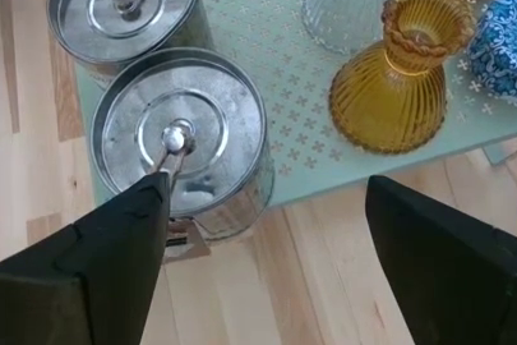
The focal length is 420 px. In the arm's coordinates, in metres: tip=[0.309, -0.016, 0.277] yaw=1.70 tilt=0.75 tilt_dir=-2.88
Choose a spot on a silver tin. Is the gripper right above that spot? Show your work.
Silver tin: at (106, 36)
Going straight down, the gripper lands at: (281, 258)
Error right in the image ~ -0.077 m
Error up in the image ~ 0.088 m
Image right, in the arm's axes = (cos(yaw), sin(yaw)) = (cos(1.70), sin(1.70)) = (-0.129, 0.992)
Image up, in the arm's axes = (-sin(yaw), cos(yaw)) = (-0.992, -0.129)
Move = error right * image right + error up * image up = -0.077 * (-0.129, 0.992) + 0.088 * (-0.992, -0.129) = (-0.077, -0.088) m
Goal = tip + move = (0.309, -0.016) + (-0.077, -0.088) = (0.232, -0.104) m
Distance to move = sqrt((-0.077)**2 + (-0.088)**2) = 0.117 m
Lined up (within 0.02 m)? 0.117 >= 0.02, so no
